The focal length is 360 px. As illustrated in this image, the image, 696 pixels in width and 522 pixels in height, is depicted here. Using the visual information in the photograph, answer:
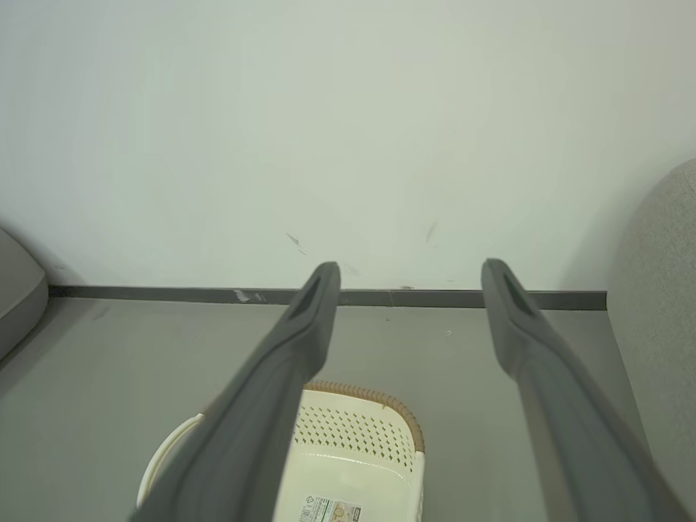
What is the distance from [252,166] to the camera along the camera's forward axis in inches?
23.12

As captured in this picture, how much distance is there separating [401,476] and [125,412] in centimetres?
53.6

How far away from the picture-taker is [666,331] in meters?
0.284

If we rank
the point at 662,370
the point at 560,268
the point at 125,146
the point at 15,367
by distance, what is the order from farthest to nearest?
the point at 15,367 > the point at 125,146 > the point at 560,268 > the point at 662,370

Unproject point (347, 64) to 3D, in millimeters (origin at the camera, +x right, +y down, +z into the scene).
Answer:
(0, -237, 434)

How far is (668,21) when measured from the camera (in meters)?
0.300

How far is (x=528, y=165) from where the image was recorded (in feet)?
1.453

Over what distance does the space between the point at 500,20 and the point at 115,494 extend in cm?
83.0

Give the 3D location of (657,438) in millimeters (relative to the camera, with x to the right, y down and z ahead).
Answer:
(288, 168, 301)

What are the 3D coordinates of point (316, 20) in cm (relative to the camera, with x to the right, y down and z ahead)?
(-3.6, -27.4, 41.3)

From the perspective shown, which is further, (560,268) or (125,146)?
(125,146)

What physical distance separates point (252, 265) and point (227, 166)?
0.740ft

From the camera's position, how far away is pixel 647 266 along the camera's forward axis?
32.6 cm

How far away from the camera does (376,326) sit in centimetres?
69.4

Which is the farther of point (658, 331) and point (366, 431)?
point (366, 431)

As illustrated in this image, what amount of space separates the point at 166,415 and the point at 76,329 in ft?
1.502

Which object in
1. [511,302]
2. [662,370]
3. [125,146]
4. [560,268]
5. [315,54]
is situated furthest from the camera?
[125,146]

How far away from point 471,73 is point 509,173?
0.138m

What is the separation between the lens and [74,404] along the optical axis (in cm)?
76.3

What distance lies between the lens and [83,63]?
55.1 cm

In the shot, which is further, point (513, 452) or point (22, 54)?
point (22, 54)

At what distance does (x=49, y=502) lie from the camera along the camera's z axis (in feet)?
1.985

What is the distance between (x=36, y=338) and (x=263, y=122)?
0.889 m
